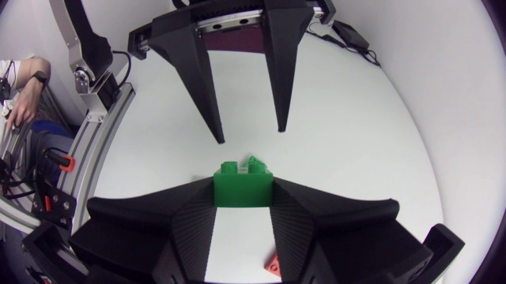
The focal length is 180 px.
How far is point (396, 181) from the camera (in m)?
0.30
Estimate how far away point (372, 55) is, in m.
0.66
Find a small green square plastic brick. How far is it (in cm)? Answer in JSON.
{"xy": [243, 184], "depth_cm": 9.1}
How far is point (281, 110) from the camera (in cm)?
10.5
